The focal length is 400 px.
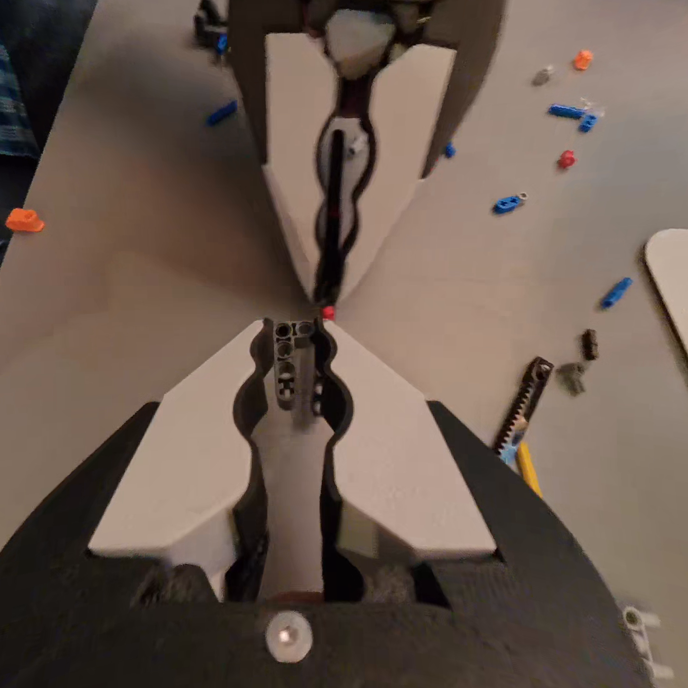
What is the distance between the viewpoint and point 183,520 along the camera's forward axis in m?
0.063

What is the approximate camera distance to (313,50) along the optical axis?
0.142 m

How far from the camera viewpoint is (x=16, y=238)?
18.5 cm

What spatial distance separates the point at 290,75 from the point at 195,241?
0.315ft

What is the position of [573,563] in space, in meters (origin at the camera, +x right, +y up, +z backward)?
(0.035, -0.034, -0.065)

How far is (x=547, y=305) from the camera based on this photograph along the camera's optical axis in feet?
0.765

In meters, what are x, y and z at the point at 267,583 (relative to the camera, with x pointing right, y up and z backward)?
(-0.030, -0.092, -0.144)

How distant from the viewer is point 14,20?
29.7 centimetres

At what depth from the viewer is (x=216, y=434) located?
8.0 cm

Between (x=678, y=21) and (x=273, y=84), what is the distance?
45.4 centimetres

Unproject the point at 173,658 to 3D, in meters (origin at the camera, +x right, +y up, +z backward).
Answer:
(-0.020, -0.038, -0.043)

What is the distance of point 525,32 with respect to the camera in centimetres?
36.1

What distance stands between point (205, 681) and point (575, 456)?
0.195 m

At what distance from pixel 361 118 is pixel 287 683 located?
0.573ft

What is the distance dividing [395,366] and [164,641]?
0.161 metres

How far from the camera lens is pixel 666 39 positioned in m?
0.392

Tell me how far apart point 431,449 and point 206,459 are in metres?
0.045

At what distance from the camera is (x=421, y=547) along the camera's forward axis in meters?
0.064
